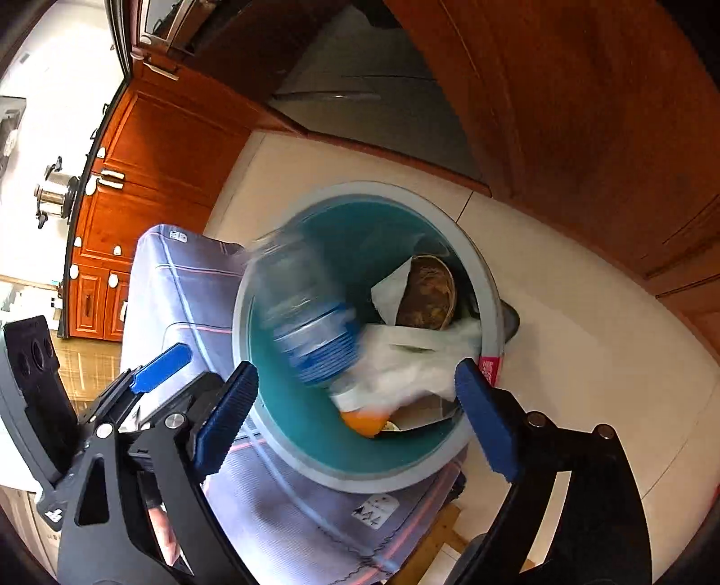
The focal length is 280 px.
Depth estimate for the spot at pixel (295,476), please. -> Its depth is about 194 millimeters.
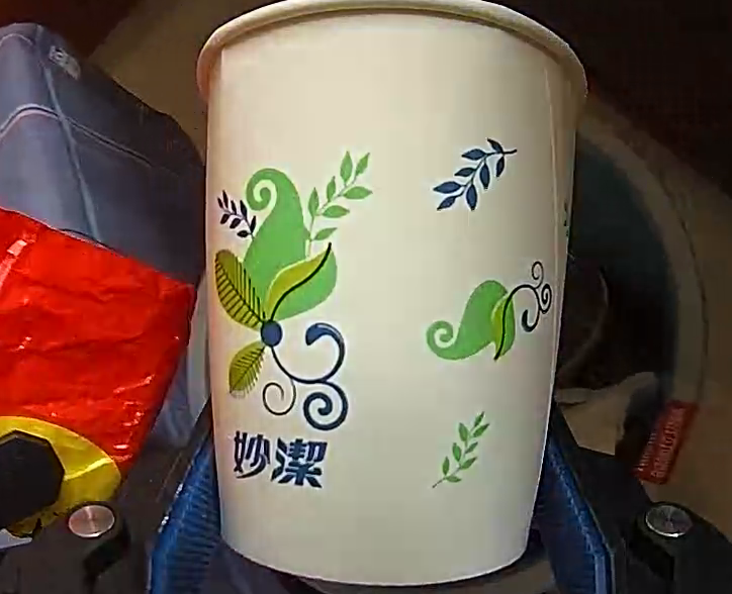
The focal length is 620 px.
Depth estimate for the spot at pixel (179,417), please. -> Its depth is about 280 millimeters.
